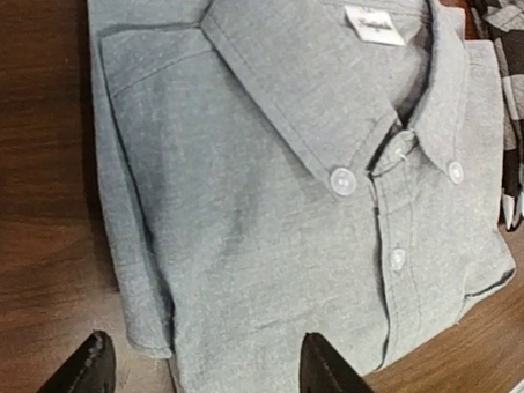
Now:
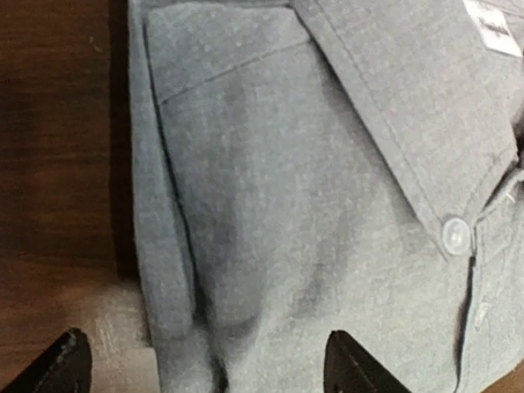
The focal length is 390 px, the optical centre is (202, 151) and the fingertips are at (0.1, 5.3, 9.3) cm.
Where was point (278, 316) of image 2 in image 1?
[211, 254]
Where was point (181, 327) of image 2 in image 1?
[134, 254]
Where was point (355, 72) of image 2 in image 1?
[245, 66]
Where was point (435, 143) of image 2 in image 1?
[316, 113]
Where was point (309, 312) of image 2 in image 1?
[235, 250]
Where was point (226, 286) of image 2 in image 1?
[162, 219]
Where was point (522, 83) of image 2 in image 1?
[405, 65]
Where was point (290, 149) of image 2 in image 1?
[204, 124]
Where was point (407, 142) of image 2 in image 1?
[292, 113]
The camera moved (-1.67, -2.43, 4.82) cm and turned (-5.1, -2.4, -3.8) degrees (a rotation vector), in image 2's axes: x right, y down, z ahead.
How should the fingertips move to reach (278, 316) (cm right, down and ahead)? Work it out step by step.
In image 1: (211, 254)
Lens distortion: too large to triangulate
Depth by eye: about 11.6 cm
Right of the camera: about 2.4 cm
Down from the camera: about 5.3 cm
Offset = (right, down, depth) - fingertips = (2.4, 5.3, 11.6) - (0.1, 5.3, 9.3) = (2.3, 0.0, 2.3) cm
Between the fingers? no
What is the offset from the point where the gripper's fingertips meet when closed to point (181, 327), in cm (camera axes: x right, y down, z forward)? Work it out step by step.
In image 1: (134, 254)
Lens distortion: too large to triangulate
Depth by eye: about 10.2 cm
Right of the camera: about -0.6 cm
Down from the camera: about 5.0 cm
Offset = (right, down, depth) - fingertips = (-0.6, 5.0, 10.2) - (0.1, 5.3, 9.3) = (-0.7, -0.3, 0.9) cm
Between the fingers? maybe
